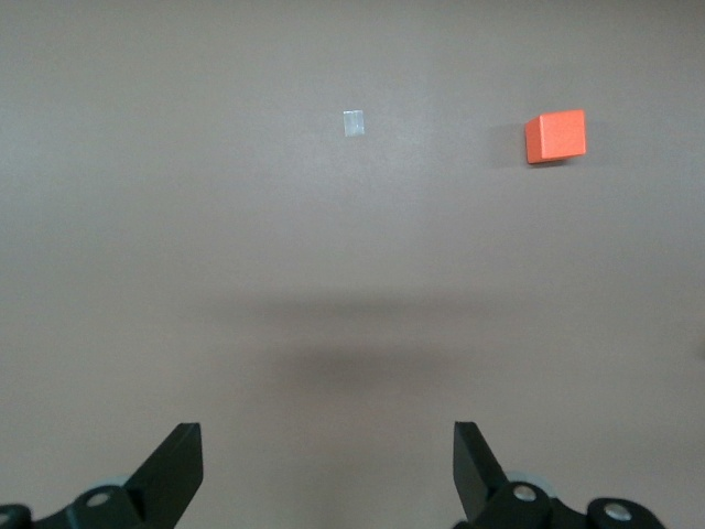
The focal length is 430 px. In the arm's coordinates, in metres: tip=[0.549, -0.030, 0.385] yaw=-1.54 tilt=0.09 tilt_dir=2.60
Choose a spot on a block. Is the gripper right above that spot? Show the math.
Block: at (554, 132)
Spot straight below the gripper: (363, 267)
Error right in the picture ~ 0.219 m
Error up in the picture ~ 0.158 m
Picture right, in the arm's axes = (cos(yaw), sin(yaw)) = (cos(-1.54), sin(-1.54)) = (0.031, -1.000)
Picture up, in the arm's axes = (-sin(yaw), cos(yaw)) = (1.000, 0.031)
Move = error right * picture right + error up * picture up = 0.219 * (0.031, -1.000) + 0.158 * (1.000, 0.031) = (0.165, -0.214) m
Target = tip + move = (0.549, -0.030) + (0.165, -0.214) = (0.714, -0.244) m
Length of the move = sqrt(0.165**2 + (-0.214)**2) = 0.270 m
Lined up (within 0.02 m)? 0.270 >= 0.02, so no
